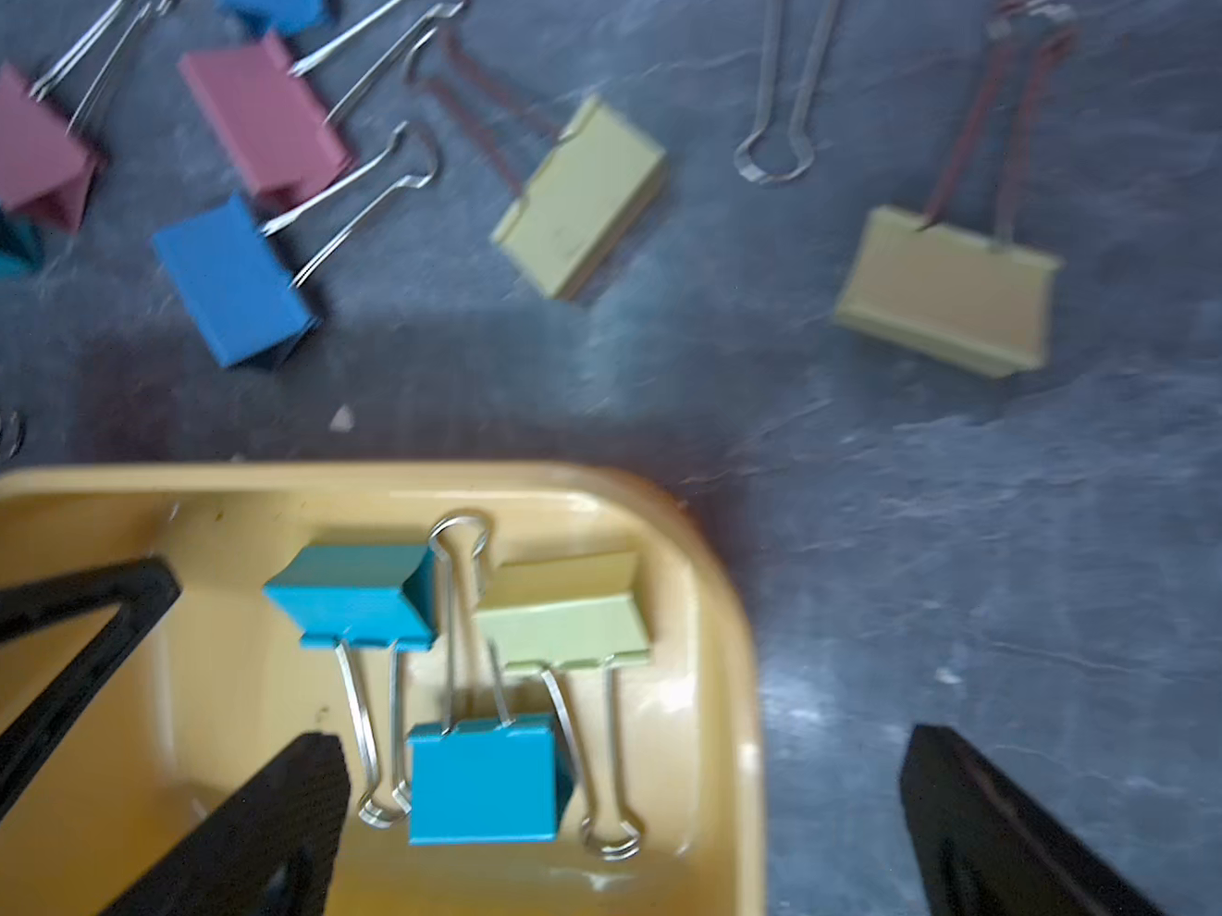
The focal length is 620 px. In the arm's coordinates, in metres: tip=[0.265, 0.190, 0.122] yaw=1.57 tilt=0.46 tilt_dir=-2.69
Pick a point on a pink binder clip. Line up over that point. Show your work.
Pink binder clip: pixel (25, 150)
Where the gripper would land: (692, 562)
Offset right in the picture ≈ -0.244 m
Offset up in the picture ≈ 0.135 m
Picture right, in the arm's axes = (cos(yaw), sin(yaw)) = (cos(1.57), sin(1.57)) = (0.001, 1.000)
Picture up, in the arm's axes = (-sin(yaw), cos(yaw)) = (-1.000, 0.001)
Move = offset right × picture right + offset up × picture up = -0.244 × (0.001, 1.000) + 0.135 × (-1.000, 0.001) = (-0.135, -0.244) m
New position = tip + move = (0.265, 0.190) + (-0.135, -0.244) = (0.130, -0.054) m
Length of the move = √((-0.135)² + (-0.244)²) = 0.279 m
Already lined up (within 0.02 m)? 0.279 ≥ 0.02, so no
